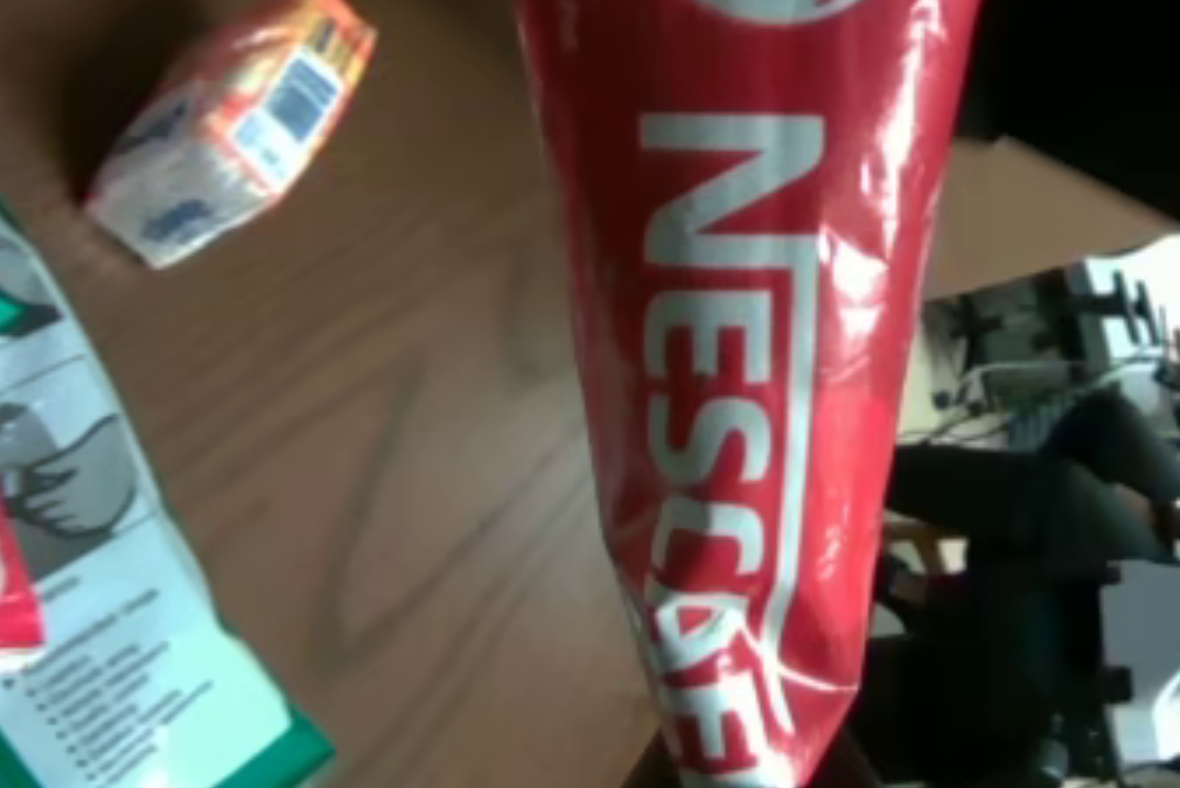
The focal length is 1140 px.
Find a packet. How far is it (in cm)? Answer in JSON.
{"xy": [211, 159], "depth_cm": 26.4}
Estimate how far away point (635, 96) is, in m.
0.063
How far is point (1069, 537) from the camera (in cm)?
45.7
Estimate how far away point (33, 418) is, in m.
0.244
